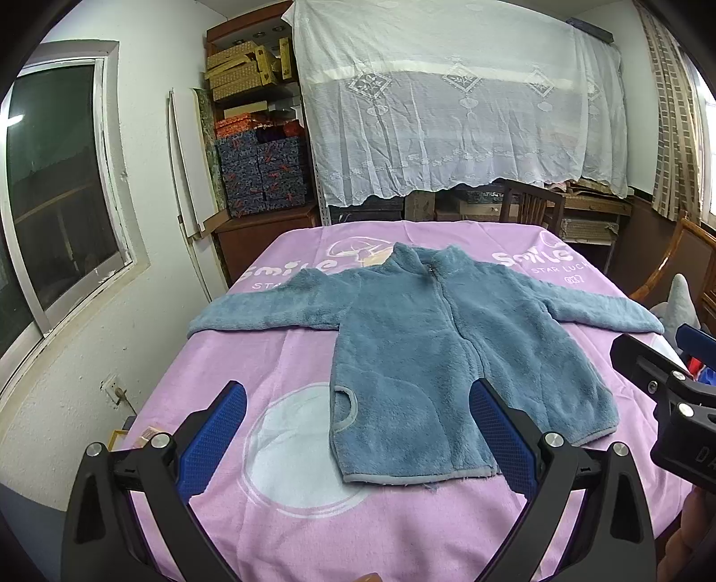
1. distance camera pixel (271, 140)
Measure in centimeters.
~134.0 centimetres
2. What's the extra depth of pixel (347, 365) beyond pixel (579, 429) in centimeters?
~13.9 centimetres
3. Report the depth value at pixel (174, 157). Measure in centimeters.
~102.2 centimetres
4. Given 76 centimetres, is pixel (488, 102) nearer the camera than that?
no
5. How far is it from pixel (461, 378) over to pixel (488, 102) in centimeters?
~136.3 centimetres
